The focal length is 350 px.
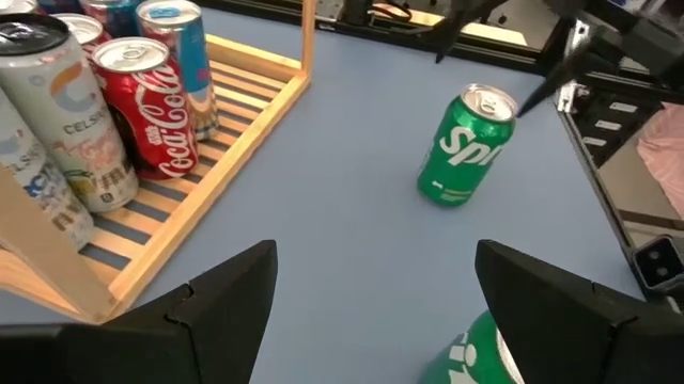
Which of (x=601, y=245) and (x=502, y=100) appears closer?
(x=502, y=100)

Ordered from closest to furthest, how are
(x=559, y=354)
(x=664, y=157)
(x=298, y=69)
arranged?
1. (x=559, y=354)
2. (x=298, y=69)
3. (x=664, y=157)

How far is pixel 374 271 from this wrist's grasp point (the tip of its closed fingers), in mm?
223

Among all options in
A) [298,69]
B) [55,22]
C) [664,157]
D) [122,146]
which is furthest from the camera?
[664,157]

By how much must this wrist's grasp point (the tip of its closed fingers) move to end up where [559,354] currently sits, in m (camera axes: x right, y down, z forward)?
(0.035, 0.014, -0.038)

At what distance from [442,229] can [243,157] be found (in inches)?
9.04

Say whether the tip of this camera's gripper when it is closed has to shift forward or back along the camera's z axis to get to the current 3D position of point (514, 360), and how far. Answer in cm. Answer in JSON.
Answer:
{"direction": "back", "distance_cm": 2.3}

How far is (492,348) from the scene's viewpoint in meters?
0.175

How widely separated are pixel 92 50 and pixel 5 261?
17.5cm

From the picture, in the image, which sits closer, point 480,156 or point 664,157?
point 480,156

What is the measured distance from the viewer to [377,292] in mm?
312

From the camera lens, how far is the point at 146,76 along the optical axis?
0.893 feet

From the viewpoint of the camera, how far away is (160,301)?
0.217 feet

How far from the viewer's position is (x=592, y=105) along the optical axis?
2.074 ft

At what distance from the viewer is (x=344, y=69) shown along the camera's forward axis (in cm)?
55.0

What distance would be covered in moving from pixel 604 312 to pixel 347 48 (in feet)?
1.993

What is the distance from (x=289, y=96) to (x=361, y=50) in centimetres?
21.5

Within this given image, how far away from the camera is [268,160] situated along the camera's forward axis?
1.310ft

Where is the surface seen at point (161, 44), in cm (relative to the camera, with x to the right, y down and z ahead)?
(-15.8, -13.0, 29.5)

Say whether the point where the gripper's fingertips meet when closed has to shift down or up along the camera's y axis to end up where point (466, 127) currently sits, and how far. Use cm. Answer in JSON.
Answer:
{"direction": "up", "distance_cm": 8.1}

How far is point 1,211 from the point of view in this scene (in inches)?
6.17

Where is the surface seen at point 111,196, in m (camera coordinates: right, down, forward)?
(-0.207, 0.002, 0.304)

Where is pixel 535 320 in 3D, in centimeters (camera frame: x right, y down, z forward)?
(4.3, 2.9, 7.8)

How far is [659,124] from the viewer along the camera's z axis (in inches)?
68.49

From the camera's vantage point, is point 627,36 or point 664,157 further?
point 664,157

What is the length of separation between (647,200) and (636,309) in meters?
2.101
